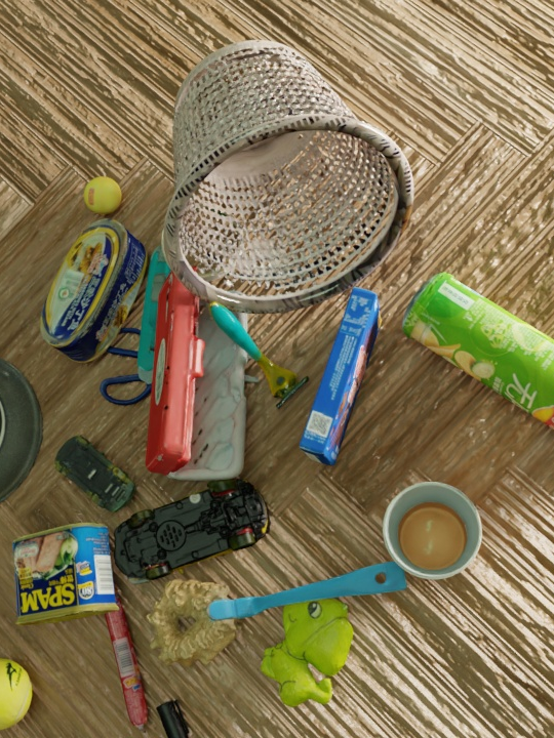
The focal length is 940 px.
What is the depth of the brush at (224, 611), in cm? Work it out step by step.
Edges: (151, 611), (405, 588)
True span parallel to the image plane: about 23.3 cm
Span in pixels = sqrt((405 - 151)^2 + (611 - 588)^2) = 255 px
Distance from the camera = focal length * true span / span in pixels = 940 * 23.3 / 255 = 85.9 cm
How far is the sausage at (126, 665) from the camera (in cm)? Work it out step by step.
Edges: (115, 611), (142, 729)
True span parallel to the image plane: about 11.8 cm
Span in pixels = sqrt((142 - 115)^2 + (729 - 611)^2) = 121 px
Distance from the camera = focal length * true span / span in pixels = 940 * 11.8 / 121 = 91.7 cm
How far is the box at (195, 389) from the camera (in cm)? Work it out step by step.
Edges: (174, 271), (159, 474)
True span parallel to the image plane: about 19.7 cm
Span in pixels = sqrt((174 - 159)^2 + (474 - 271)^2) = 204 px
Distance from the camera = focal length * true span / span in pixels = 940 * 19.7 / 204 = 90.8 cm
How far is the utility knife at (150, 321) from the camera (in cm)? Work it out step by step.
Edges: (161, 249), (140, 379)
True span parallel to the image plane: about 13.6 cm
Span in pixels = sqrt((161 - 140)^2 + (379 - 249)^2) = 132 px
Distance from the camera = focal length * true span / span in pixels = 940 * 13.6 / 132 = 96.8 cm
